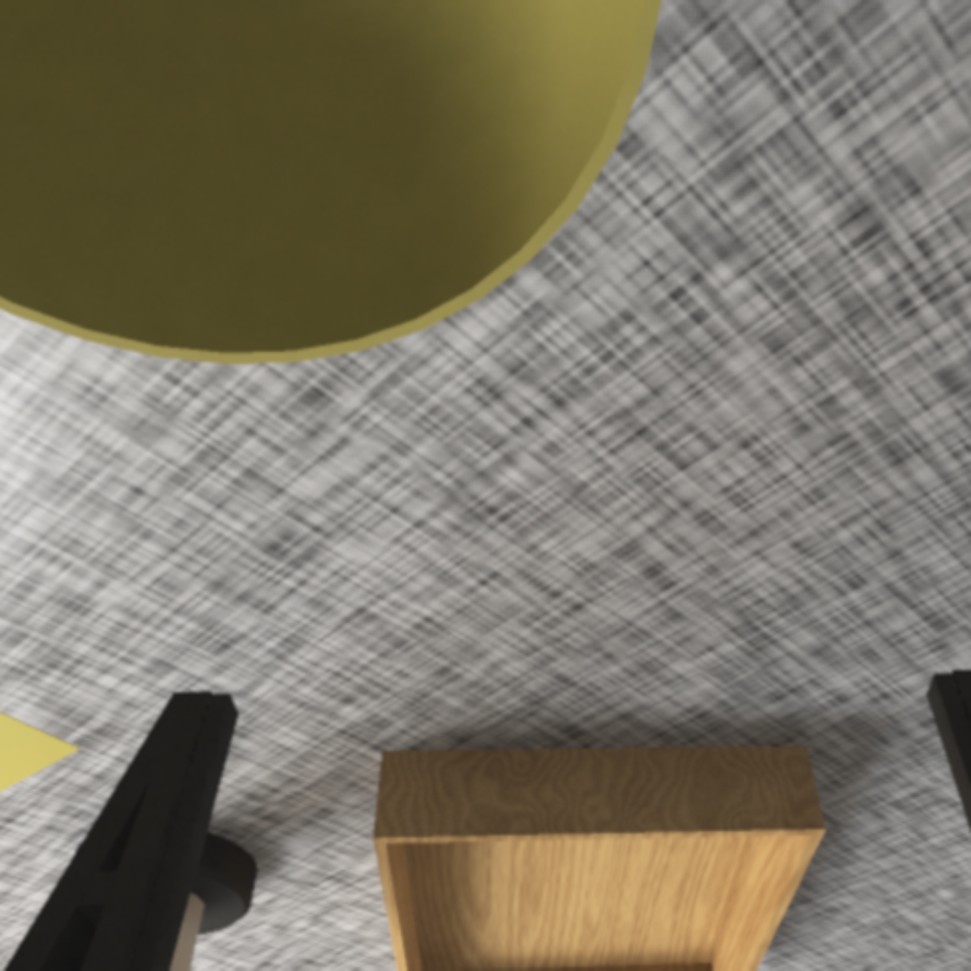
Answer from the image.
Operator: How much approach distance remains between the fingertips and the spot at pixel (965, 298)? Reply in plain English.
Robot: Still 0.184 metres.
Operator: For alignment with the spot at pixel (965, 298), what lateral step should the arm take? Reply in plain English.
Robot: Close to 0.116 metres to the right.
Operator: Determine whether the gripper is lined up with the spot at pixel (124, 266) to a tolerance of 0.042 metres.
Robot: No
